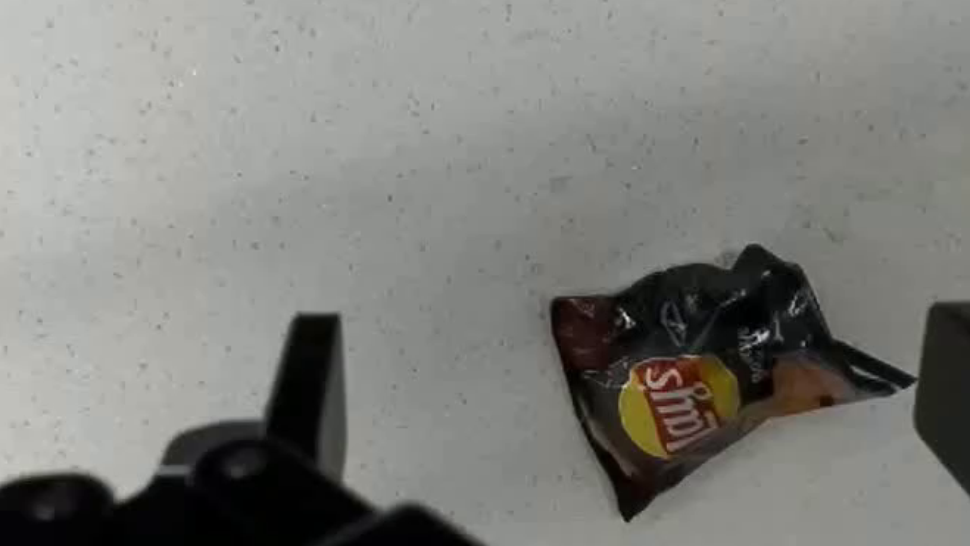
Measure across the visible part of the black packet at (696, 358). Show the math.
Physical size ≈ 13.4 cm
Edges: (576, 416), (815, 302)
Size in the image = sqrt((815 - 576)^2 + (416 - 302)^2) = 265 px
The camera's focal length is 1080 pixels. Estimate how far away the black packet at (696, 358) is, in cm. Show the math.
Distance = focal length * physical size / size in the image = 1080 * 13.4 / 265 = 54.6 cm
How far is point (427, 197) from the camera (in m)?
0.498
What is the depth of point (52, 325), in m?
0.481
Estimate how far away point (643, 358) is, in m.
0.533
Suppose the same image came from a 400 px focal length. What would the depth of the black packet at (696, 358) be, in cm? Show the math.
Distance = focal length * physical size / size in the image = 400 * 13.4 / 265 = 20.2 cm
